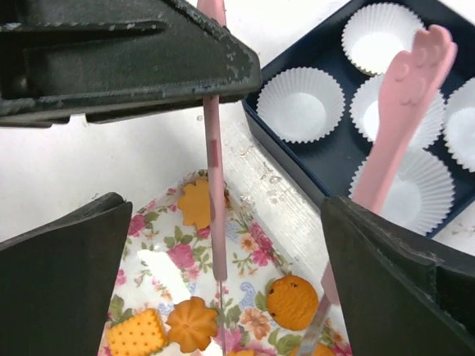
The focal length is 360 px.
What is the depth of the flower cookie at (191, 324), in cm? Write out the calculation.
Actual size: about 3.8 cm
Endpoints: (172, 311), (210, 338)
Size in pixels = sqrt((210 - 172)^2 + (338 - 311)^2) = 47 px
Distance = focal length * actual size / size in pixels = 360 * 3.8 / 47 = 29.1 cm
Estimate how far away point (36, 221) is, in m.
0.358
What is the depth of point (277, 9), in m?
0.392
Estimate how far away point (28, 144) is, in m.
0.390
